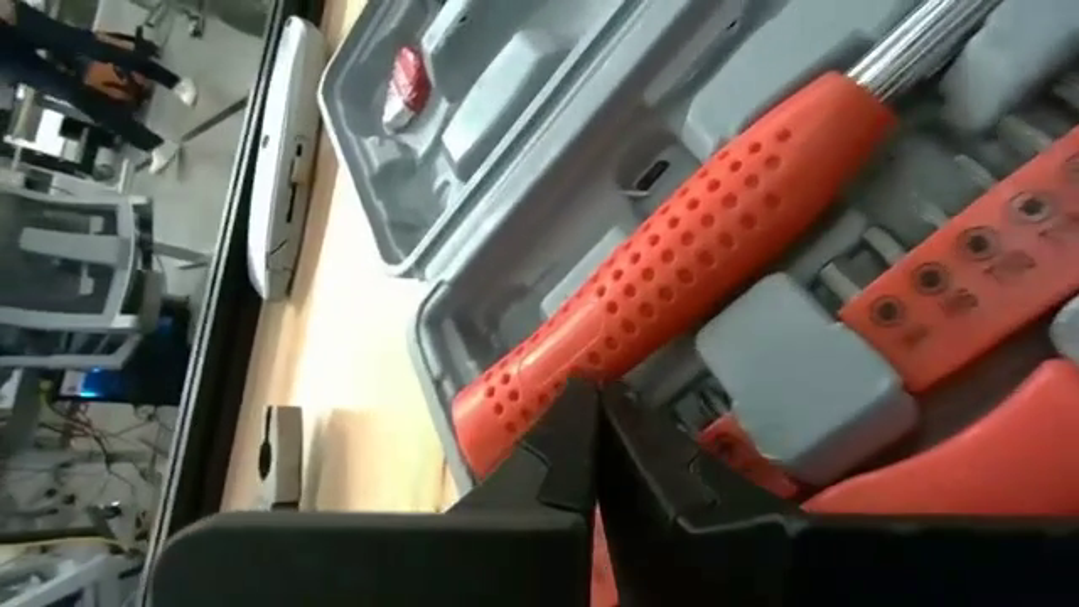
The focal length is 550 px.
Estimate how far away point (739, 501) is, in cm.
6.0
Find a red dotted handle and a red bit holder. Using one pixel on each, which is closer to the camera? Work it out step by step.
Red dotted handle: pixel (675, 272), depth ~ 10.4 cm
Red bit holder: pixel (961, 272), depth ~ 8.2 cm
Comparison: 8.2 < 10.4
Closer: red bit holder
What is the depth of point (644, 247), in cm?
10.7
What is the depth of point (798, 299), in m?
0.095
